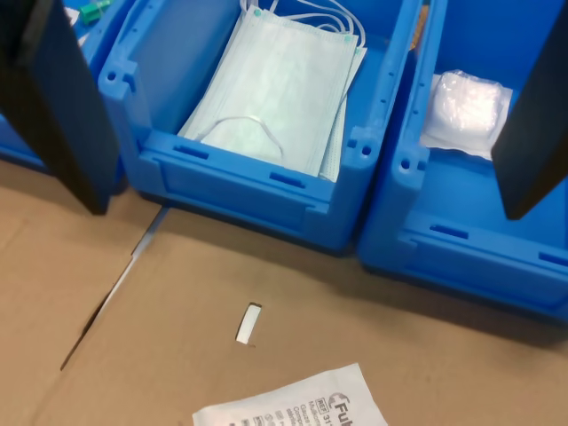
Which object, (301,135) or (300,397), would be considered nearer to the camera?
(300,397)

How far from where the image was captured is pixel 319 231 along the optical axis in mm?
333

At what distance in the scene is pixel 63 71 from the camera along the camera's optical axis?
9.3 cm

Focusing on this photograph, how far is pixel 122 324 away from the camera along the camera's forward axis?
31.3 centimetres

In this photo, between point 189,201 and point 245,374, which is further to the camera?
point 189,201

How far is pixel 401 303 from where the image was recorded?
34.4 cm

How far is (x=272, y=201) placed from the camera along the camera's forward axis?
0.325 meters

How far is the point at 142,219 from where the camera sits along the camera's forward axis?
0.363m

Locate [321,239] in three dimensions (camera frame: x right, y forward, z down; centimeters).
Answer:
(2.2, 34.2, 1.7)

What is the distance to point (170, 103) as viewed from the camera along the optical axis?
0.363m

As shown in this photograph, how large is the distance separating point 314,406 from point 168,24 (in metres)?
0.228

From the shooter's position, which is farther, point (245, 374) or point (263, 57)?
point (263, 57)

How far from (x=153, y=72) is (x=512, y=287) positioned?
0.244 meters

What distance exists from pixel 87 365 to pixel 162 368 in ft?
0.129

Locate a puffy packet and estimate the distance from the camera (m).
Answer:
[467, 112], 0.404 m

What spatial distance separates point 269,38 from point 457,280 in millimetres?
243

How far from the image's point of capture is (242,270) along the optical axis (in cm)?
34.6

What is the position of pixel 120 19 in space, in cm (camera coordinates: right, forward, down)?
(-9.0, 29.9, -10.4)
